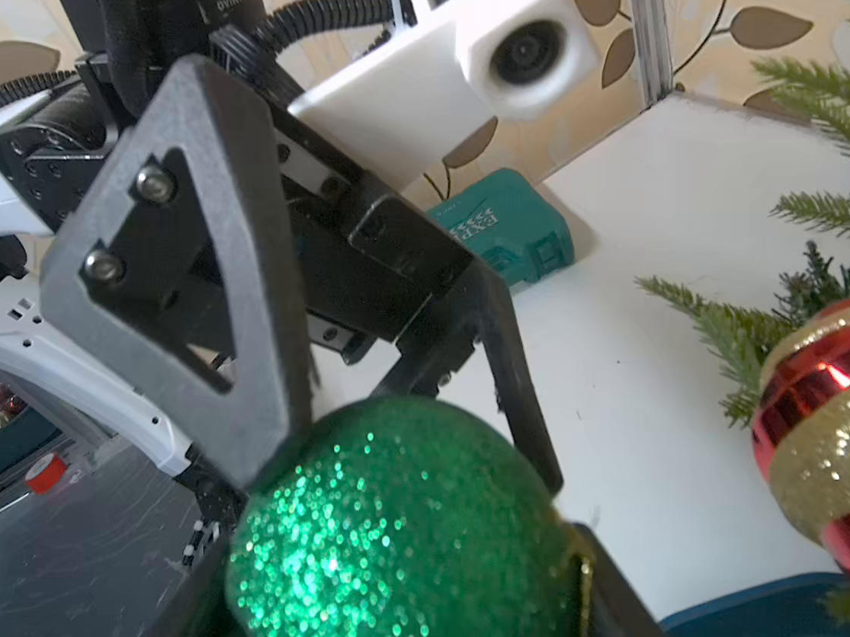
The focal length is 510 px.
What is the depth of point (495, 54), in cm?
13.6
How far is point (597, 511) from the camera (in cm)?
41.8
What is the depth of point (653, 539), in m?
0.39
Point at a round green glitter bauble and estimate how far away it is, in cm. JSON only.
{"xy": [404, 576], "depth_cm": 7.4}
